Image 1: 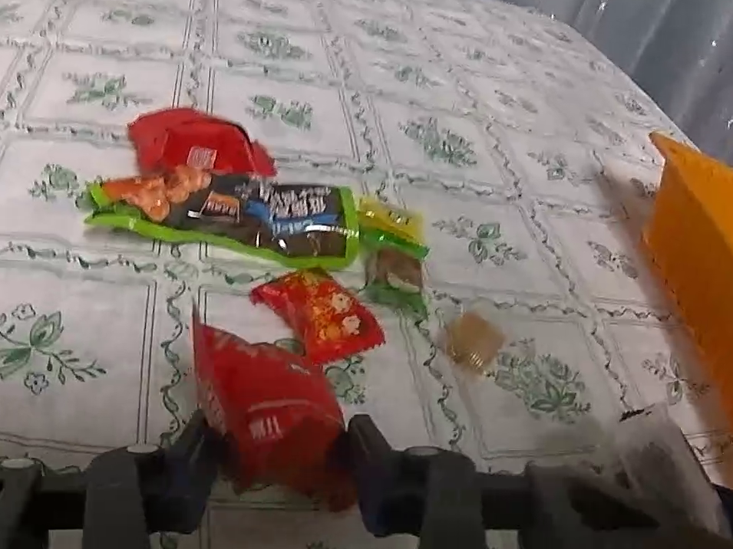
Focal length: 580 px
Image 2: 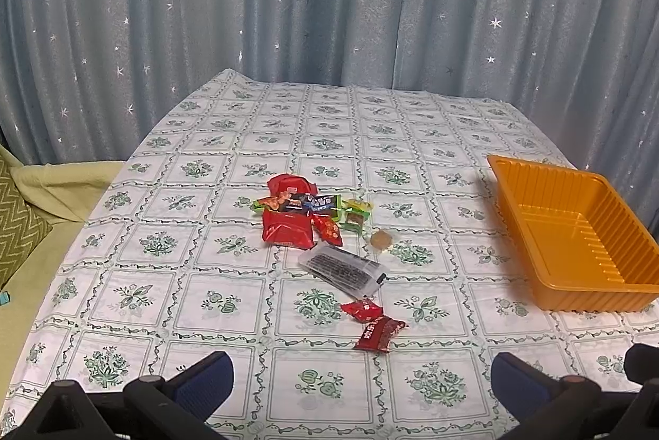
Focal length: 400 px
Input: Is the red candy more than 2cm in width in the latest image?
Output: yes
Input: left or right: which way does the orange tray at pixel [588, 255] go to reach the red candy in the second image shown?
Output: left
